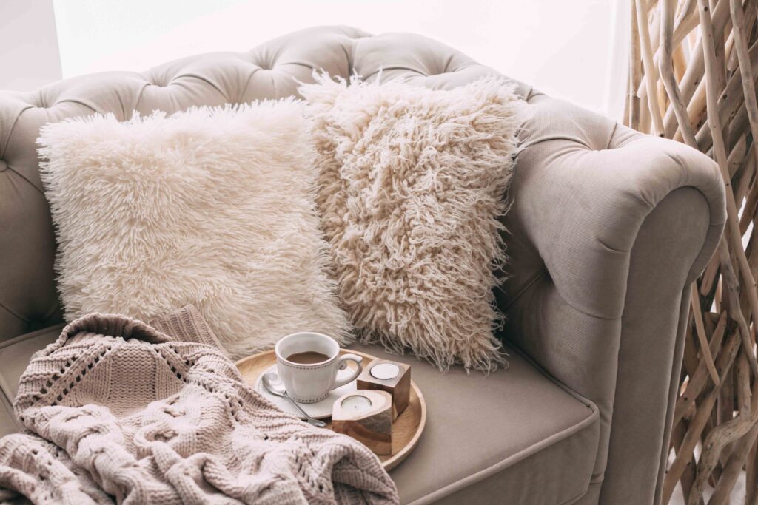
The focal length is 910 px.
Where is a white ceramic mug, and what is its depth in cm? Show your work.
Position in the image: (314, 373)
Endpoints: (277, 359), (358, 374)
Size in pixels = sqrt((358 - 277)^2 + (374 - 359)^2) = 82 px
Real size ≈ 11.6 cm
Depth = focal length * real size / size in pixels = 910 * 11.6 / 82 = 128.7 cm
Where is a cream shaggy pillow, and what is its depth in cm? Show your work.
Position in the image: (192, 219)
Endpoints: (42, 171), (326, 262)
Size in pixels = sqrt((326 - 42)^2 + (262 - 171)^2) = 298 px
Real size ≈ 47.8 cm
Depth = focal length * real size / size in pixels = 910 * 47.8 / 298 = 146.0 cm
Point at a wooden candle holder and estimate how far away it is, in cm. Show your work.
Position in the image: (366, 418)
Endpoints: (341, 396), (391, 444)
Size in pixels = sqrt((391 - 341)^2 + (444 - 396)^2) = 69 px
Real size ≈ 9.2 cm
Depth = focal length * real size / size in pixels = 910 * 9.2 / 69 = 121.3 cm
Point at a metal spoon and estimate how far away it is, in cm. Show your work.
Position in the image: (281, 391)
Endpoints: (263, 375), (323, 427)
Size in pixels = sqrt((323 - 263)^2 + (427 - 375)^2) = 79 px
Real size ≈ 11.6 cm
Depth = focal length * real size / size in pixels = 910 * 11.6 / 79 = 133.6 cm
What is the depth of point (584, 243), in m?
1.357
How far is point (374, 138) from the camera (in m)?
1.516
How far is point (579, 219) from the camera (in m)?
1.368
